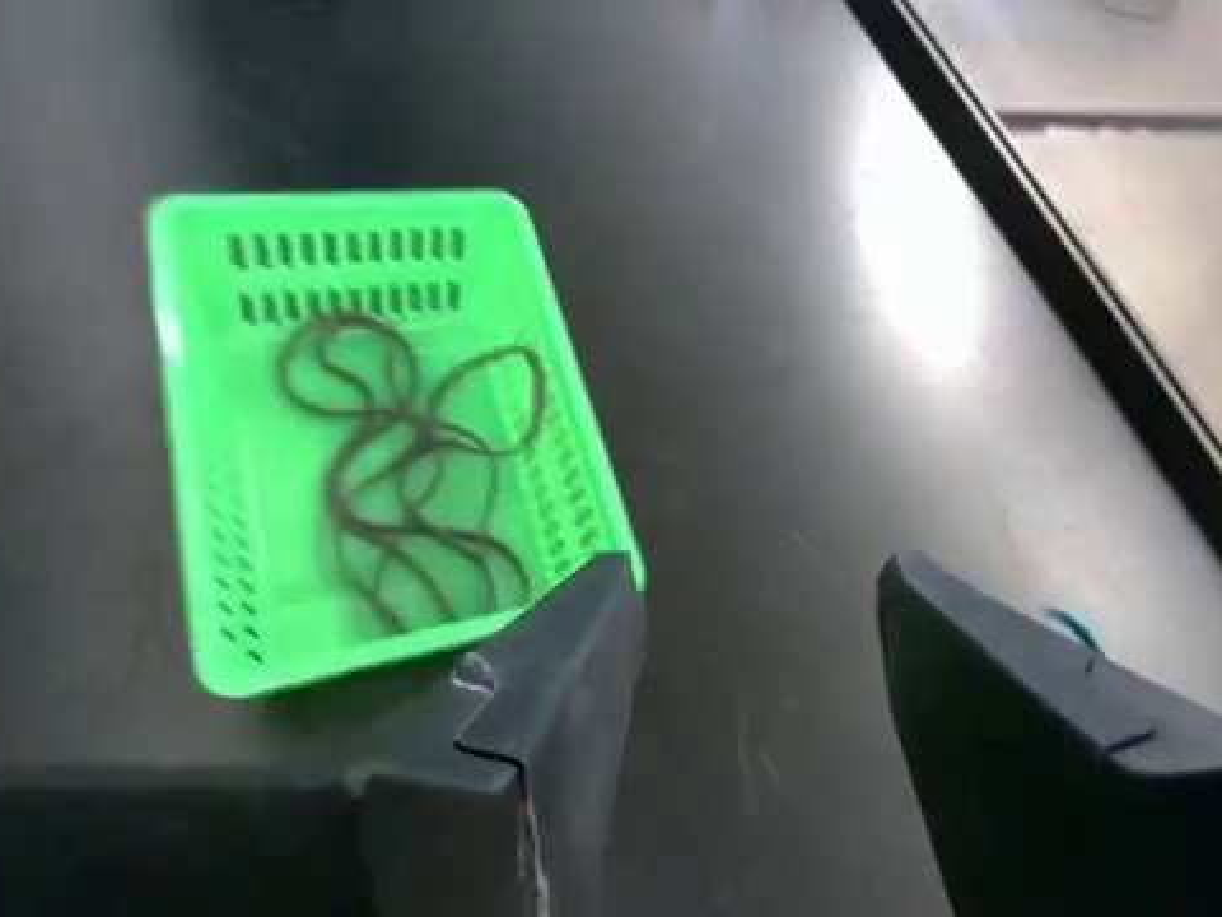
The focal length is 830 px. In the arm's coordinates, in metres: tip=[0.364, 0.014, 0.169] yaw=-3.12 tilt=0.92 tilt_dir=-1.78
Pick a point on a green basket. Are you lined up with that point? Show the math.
Green basket: at (423, 258)
Spot straight below the gripper: (568, 799)
Error right in the image ≈ -0.071 m
Error up in the image ≈ 0.171 m
Image right, in the arm's axes = (cos(yaw), sin(yaw)) = (cos(-3.12), sin(-3.12)) = (-1.000, -0.022)
Image up, in the arm's axes = (-sin(yaw), cos(yaw)) = (0.022, -1.000)
Move = error right · image right + error up · image up = -0.071 · (-1.000, -0.022) + 0.171 · (0.022, -1.000) = (0.075, -0.169) m
New position = tip + move = (0.364, 0.014) + (0.075, -0.169) = (0.439, -0.155) m
Distance to move = √(0.075² + (-0.169)²) = 0.185 m
Lined up (within 0.02 m)? 0.185 ≥ 0.02, so no
